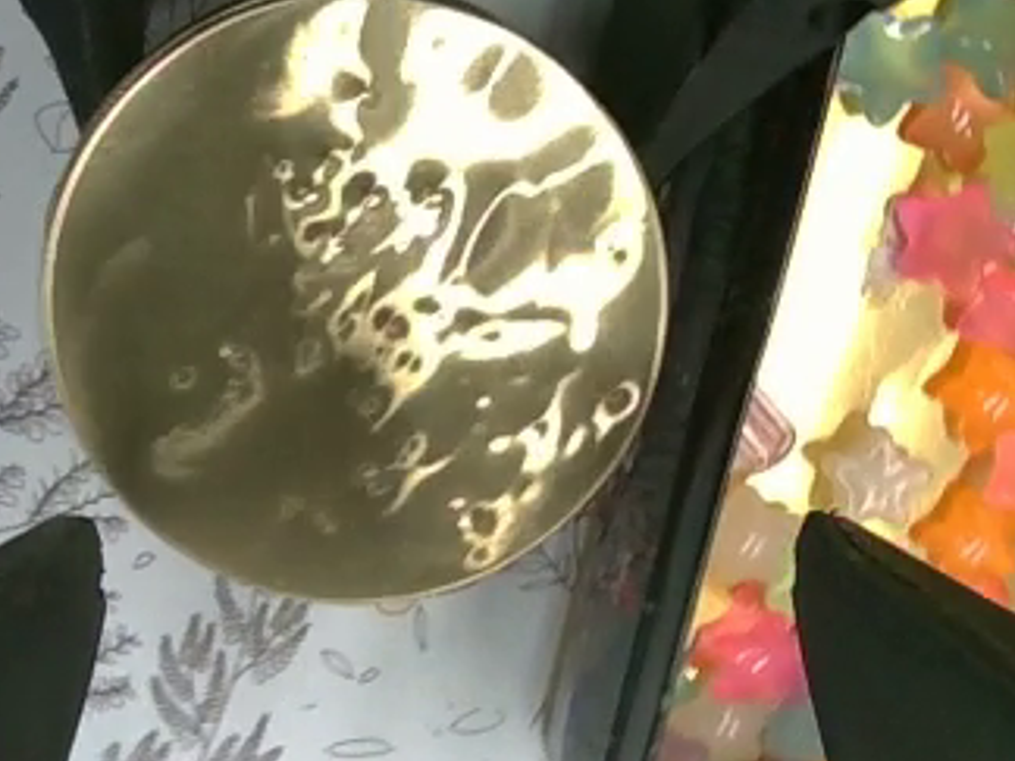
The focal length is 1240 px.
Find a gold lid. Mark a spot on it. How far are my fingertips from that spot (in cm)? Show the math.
Where the fingertips would meet: at (447, 545), depth ≈ 14.9 cm
Gold lid: at (355, 255), depth ≈ 15.8 cm
Forward = object depth - fingertip depth = 15.8 - 14.9 = 0.9 cm
Right of the fingertips ≈ -1.2 cm
Down from the fingertips ≈ -3.6 cm
Total distance = √(forward² + right² + down²) = √(0.9² + (-1.2)² + (-3.6)²) = 3.9 cm
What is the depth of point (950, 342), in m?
0.236
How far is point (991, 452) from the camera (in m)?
0.239
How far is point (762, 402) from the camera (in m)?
0.234
